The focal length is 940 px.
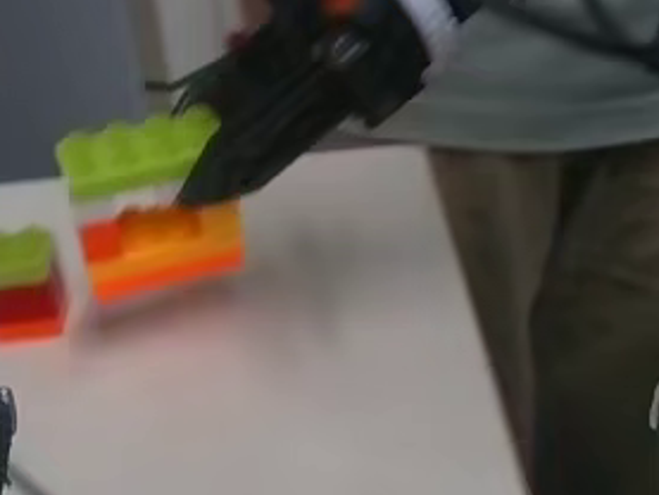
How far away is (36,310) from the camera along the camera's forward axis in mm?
384

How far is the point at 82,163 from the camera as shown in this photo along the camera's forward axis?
0.369 meters

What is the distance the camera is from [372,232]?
0.447 meters

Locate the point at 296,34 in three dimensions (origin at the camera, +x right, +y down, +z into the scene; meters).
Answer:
(-0.012, -0.072, 0.327)

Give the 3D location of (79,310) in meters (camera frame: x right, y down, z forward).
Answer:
(-0.109, 0.027, 0.401)

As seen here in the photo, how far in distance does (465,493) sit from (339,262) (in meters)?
0.152

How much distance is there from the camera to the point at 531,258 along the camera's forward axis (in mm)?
687

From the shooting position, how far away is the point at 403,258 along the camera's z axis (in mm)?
418

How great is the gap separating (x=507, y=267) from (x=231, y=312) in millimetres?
344

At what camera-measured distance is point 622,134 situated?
59.5cm

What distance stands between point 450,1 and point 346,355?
5.11 inches

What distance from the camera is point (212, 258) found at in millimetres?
382

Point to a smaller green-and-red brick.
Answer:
(22, 282)

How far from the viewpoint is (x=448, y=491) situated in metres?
0.288
